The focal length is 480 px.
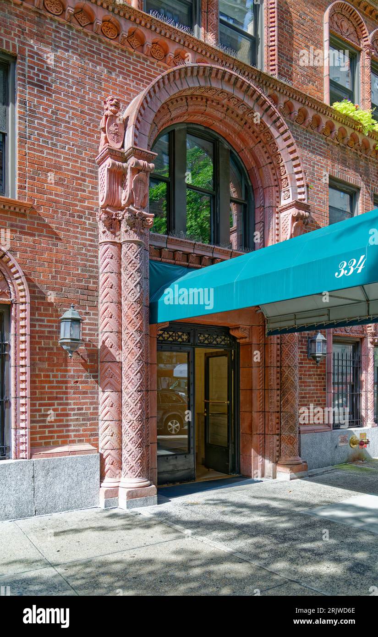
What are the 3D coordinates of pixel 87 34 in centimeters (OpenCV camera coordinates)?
(-169, -470, 802)

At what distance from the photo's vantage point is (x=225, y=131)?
10031 mm

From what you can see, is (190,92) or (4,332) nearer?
(4,332)

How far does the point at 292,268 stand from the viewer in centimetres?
601

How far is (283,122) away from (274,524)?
788 cm

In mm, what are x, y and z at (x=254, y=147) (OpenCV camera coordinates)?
(1390, -3631, 10273)

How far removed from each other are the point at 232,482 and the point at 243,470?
23.9 inches

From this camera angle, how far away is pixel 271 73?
10.9m

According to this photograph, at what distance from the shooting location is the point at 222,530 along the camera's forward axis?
6402 millimetres

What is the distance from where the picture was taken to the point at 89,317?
7758mm

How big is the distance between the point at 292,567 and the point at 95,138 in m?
6.88

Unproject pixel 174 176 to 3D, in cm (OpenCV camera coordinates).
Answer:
(-28, -270, 918)

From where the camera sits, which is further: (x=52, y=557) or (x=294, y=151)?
(x=294, y=151)

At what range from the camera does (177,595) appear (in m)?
4.50

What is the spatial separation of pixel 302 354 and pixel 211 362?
2057 millimetres

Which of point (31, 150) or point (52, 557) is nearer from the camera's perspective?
point (52, 557)

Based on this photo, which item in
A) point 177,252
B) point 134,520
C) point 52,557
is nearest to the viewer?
point 52,557

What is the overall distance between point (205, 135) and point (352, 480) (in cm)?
754

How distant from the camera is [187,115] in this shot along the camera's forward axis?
9.44m

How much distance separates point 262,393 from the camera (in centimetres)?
982

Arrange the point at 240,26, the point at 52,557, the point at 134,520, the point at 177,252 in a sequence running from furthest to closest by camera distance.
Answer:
1. the point at 240,26
2. the point at 177,252
3. the point at 134,520
4. the point at 52,557

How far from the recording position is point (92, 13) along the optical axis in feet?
26.3
